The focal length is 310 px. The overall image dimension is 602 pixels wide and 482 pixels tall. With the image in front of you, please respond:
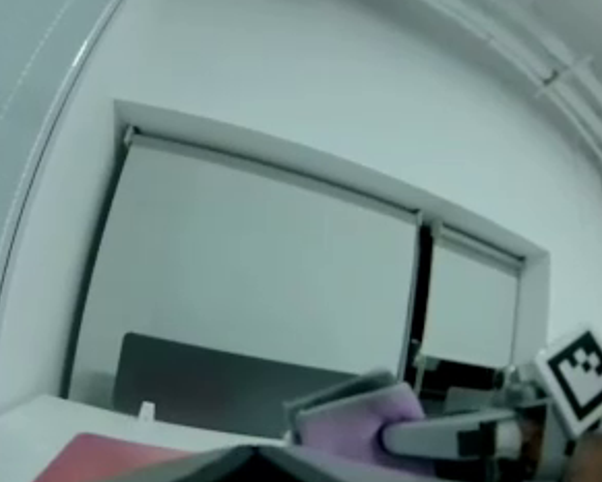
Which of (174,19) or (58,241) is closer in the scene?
(58,241)

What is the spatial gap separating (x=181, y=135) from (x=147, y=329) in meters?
0.803

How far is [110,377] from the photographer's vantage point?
0.918m

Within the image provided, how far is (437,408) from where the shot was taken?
1445 millimetres

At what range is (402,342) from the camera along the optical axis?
4.485 feet

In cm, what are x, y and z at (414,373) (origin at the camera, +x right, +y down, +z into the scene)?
(56.7, 61.6, 141.2)

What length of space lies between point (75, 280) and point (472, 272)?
1.922 m

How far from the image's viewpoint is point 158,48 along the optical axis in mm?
1156

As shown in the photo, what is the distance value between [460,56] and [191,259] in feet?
6.526

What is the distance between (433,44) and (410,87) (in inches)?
19.81

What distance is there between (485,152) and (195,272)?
160.0cm

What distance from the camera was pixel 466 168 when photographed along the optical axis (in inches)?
60.60

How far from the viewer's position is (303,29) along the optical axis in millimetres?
1428

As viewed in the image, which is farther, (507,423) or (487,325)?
(487,325)

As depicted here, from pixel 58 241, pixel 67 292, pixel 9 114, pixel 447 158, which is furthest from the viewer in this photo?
pixel 447 158

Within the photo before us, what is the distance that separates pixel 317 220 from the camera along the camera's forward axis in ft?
4.440

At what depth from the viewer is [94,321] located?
0.948m

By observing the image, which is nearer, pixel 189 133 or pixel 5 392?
pixel 5 392

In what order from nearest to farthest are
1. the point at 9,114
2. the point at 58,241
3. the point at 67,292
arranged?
the point at 9,114
the point at 58,241
the point at 67,292

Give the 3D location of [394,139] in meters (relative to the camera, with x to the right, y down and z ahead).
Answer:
(0.419, -0.456, 1.413)

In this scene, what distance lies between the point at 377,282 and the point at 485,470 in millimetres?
1199

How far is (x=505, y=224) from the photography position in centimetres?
155.4

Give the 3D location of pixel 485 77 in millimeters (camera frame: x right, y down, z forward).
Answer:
(1182, -1054, 1852)
